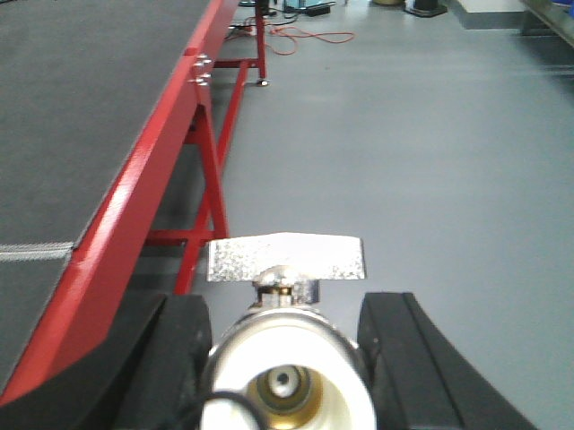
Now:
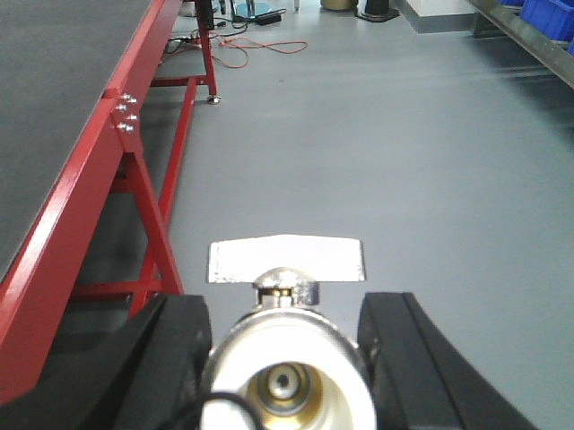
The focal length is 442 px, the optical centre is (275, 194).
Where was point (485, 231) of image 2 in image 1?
[517, 213]
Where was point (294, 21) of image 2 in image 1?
[343, 13]
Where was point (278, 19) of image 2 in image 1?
[327, 11]
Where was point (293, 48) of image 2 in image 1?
[340, 39]
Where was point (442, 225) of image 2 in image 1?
[475, 205]
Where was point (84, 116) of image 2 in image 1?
[170, 68]
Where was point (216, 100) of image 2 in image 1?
[264, 83]
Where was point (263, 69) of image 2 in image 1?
[311, 56]
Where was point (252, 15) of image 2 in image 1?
[303, 6]
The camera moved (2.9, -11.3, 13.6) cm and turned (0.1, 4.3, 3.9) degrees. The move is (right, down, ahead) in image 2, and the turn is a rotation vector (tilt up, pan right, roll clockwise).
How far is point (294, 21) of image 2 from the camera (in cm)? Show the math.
Match in image 1: (343, 13)
Lens distortion: small
Corrected for the turn = (343, 13) rotated by (-0.1, -4.3, -3.9) degrees = (297, 12)
Parallax in y = 12 - 21 = -9 px, too small to triangulate
Depth ≈ 303.4 cm
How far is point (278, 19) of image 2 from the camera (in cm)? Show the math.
Match in image 1: (327, 11)
Lens distortion: small
Corrected for the turn = (327, 11) rotated by (-0.1, -4.3, -3.9) degrees = (281, 11)
Parallax in y = 11 - 19 = -8 px, too small to triangulate
Depth ≈ 303.9 cm
